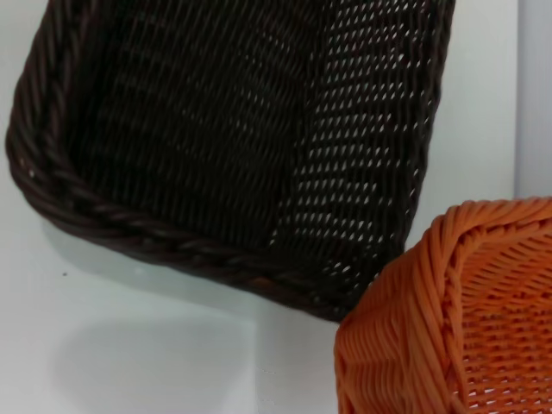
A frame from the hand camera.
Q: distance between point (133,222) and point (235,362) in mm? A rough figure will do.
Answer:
Approx. 157 mm
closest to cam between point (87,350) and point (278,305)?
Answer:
Point (87,350)
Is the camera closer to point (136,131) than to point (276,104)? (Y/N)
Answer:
Y
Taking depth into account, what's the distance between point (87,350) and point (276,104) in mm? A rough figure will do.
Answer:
Approx. 185 mm
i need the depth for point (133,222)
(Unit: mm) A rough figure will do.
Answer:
Approx. 191 mm
